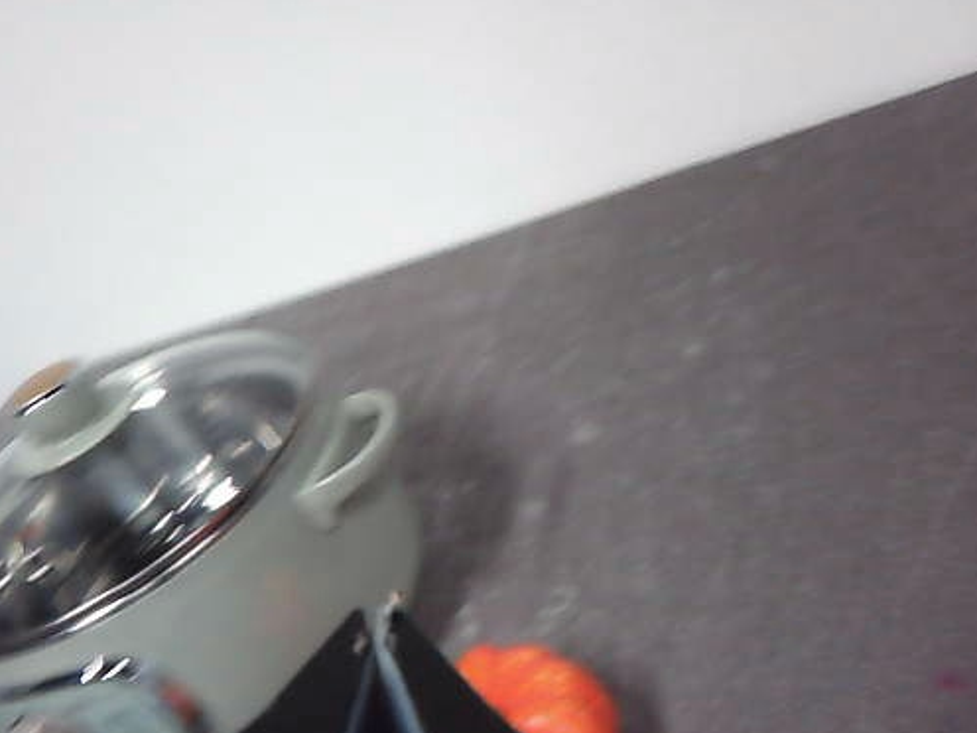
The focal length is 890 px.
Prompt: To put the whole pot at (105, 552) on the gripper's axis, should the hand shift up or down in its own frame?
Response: down

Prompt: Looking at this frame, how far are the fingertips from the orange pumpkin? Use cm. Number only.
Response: 21.6

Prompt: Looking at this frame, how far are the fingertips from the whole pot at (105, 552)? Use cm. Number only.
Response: 35.2

